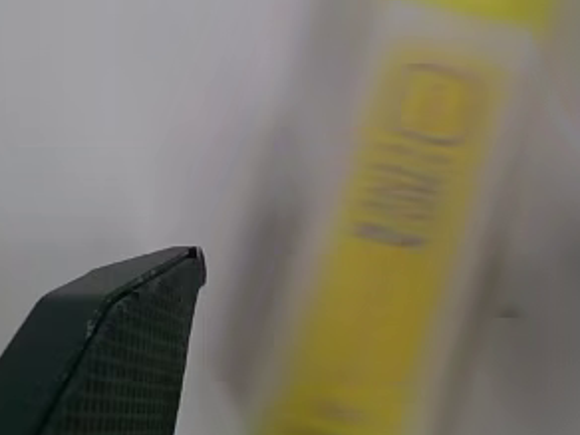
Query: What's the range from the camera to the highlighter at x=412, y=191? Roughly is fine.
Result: about 4 in
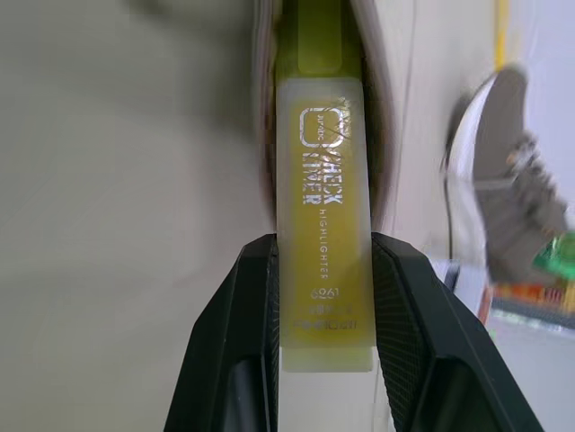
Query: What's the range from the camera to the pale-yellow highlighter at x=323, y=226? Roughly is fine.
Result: about 4 in
